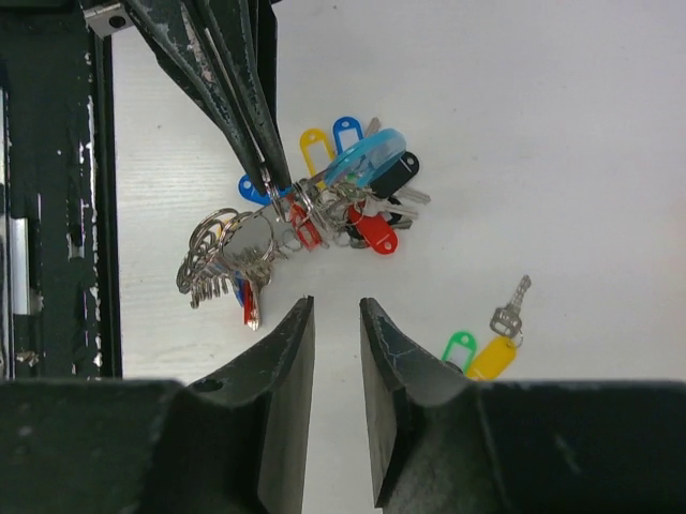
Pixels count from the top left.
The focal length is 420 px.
Which side edge of the image is the green tag at 461,350 not close to, right or left?
A. left
B. right
A
After a 90-degree counterclockwise rotation of the image, is the red tag at 375,229 positioned below or above the yellow tag at 498,353?
A. below
B. above
A
If you traced a finger across the picture starting from its right side, would it hit the yellow tag at 498,353 after the red tag at 375,229?
A. no
B. yes
A
If pixels are streamed from the bottom row upward, does the green tag at 461,350 arrive before the red tag at 375,229?
A. no
B. yes
B
If I pad the canvas so the green tag at 461,350 ends up centred, which side needs the extra padding, left or right?
A. right
B. left
A
